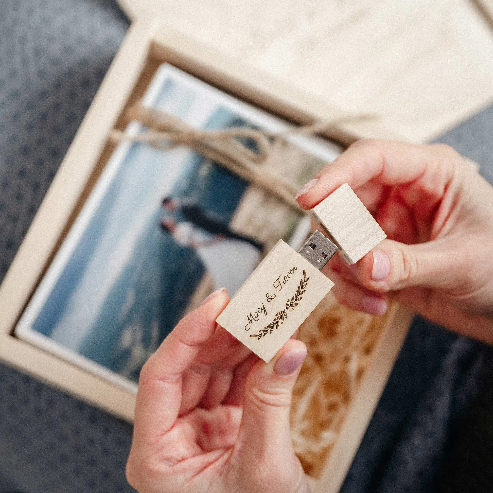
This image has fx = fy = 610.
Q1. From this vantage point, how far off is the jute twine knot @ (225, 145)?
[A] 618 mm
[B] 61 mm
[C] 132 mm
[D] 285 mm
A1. D

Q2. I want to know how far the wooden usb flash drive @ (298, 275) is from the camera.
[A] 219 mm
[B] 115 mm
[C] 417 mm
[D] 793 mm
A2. A

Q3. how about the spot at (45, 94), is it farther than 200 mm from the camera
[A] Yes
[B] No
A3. A

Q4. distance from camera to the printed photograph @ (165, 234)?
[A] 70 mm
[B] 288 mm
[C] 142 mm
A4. B

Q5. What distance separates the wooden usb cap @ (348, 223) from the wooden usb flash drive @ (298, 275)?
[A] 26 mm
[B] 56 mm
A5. A

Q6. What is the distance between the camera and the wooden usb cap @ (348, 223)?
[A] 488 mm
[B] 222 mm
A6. B

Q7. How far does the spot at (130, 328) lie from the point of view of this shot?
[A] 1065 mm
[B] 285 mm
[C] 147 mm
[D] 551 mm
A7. B

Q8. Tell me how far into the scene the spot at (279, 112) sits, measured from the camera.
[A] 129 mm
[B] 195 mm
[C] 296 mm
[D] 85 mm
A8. C

